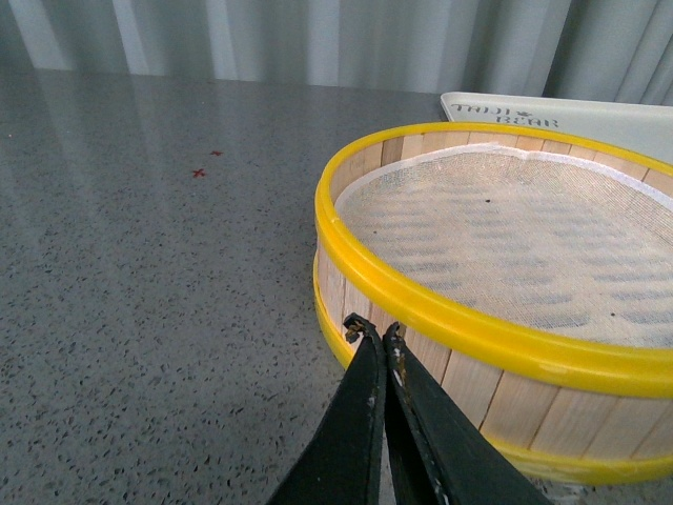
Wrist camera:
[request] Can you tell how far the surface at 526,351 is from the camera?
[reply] 5.0 inches
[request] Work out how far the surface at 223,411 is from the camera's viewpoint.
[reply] 6.8 inches
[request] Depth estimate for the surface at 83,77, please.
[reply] 25.1 inches
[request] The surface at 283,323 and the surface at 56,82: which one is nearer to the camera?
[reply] the surface at 283,323
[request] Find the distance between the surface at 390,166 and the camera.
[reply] 11.2 inches
